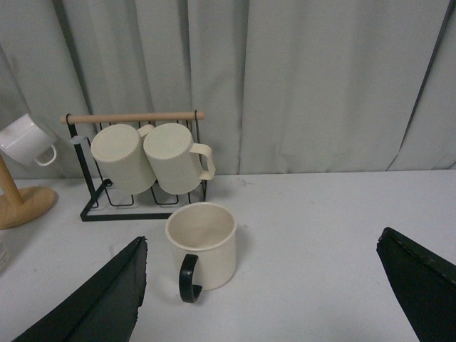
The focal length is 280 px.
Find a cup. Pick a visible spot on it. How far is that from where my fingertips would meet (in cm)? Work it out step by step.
Where the fingertips would meet: at (250, 238), depth ≈ 10.0 cm
Cup: at (173, 153), depth ≈ 41.6 cm
Ahead = object depth - fingertip depth = 41.6 - 10.0 = 31.6 cm
Right of the fingertips ≈ -8.8 cm
Down from the fingertips ≈ -5.3 cm
Distance = √(ahead² + right² + down²) = √(31.6² + (-8.8)² + (-5.3)²) = 33.2 cm
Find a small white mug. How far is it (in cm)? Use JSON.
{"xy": [116, 147], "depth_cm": 42.2}
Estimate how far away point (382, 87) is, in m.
0.507
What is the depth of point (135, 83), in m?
0.514
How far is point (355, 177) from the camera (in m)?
0.617
